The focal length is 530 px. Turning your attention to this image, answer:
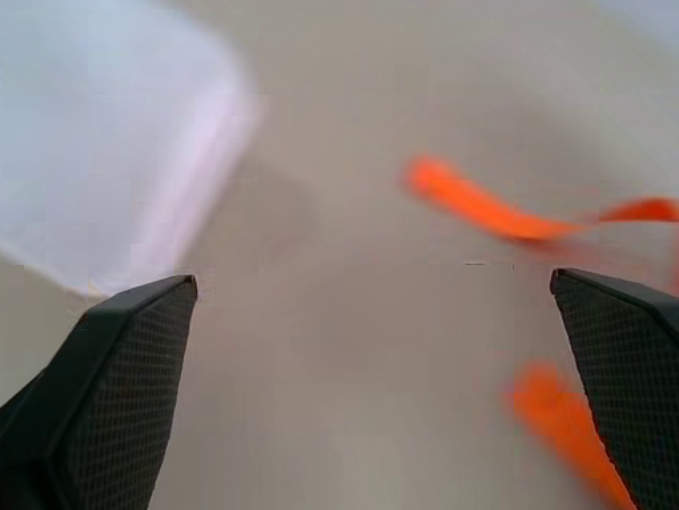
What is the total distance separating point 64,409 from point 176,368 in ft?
0.107

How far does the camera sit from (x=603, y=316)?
8.4cm

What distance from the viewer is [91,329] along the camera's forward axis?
0.070m

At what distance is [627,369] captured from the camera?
78 mm

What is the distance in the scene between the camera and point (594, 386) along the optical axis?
8.8cm

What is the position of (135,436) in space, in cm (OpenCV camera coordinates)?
(-2.8, 2.5, 7.1)

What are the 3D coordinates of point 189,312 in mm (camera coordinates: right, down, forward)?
(-28, 11, 99)

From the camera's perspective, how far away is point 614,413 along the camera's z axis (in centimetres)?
8.2

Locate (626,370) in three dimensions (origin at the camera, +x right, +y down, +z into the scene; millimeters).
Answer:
(43, 17, 78)

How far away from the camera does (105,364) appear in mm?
64

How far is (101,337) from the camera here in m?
0.068

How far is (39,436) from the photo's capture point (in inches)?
2.23

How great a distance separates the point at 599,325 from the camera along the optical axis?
0.282 ft
